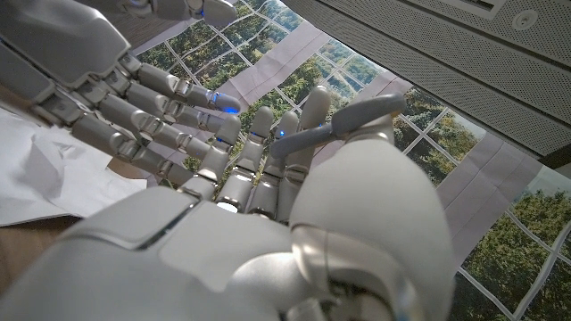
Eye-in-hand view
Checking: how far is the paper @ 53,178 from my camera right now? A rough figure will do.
27 centimetres
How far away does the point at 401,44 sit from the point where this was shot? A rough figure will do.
129 centimetres
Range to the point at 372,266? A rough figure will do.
5 centimetres
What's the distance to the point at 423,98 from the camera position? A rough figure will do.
61 centimetres
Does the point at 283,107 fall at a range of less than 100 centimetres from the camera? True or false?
true
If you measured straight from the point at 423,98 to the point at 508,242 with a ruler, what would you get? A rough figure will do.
41 centimetres
